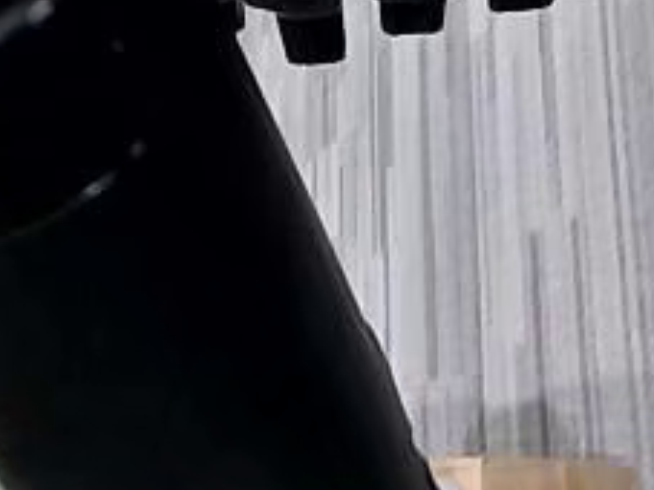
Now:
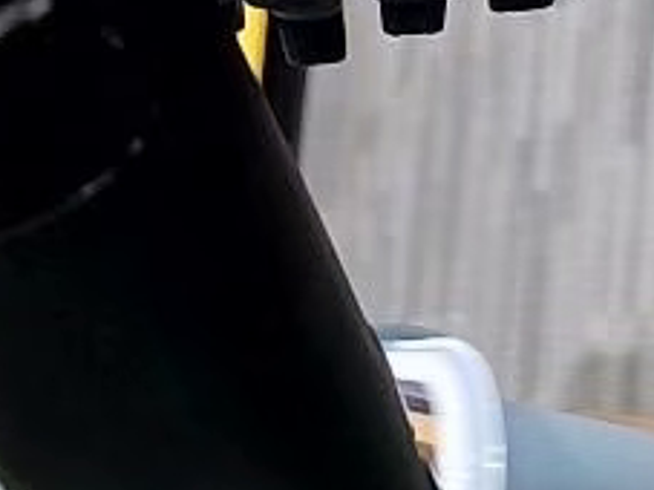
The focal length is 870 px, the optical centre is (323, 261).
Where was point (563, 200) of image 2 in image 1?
hidden
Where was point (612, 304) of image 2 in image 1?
hidden
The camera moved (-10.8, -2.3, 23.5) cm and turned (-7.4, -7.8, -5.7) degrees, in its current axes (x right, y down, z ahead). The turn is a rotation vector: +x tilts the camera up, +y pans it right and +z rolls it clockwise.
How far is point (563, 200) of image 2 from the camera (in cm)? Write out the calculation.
In image 1: hidden, so can't triangulate
Estimated depth ≈ 123.8 cm
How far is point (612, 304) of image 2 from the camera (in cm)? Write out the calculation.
In image 1: hidden, so can't triangulate
Estimated depth ≈ 110.2 cm
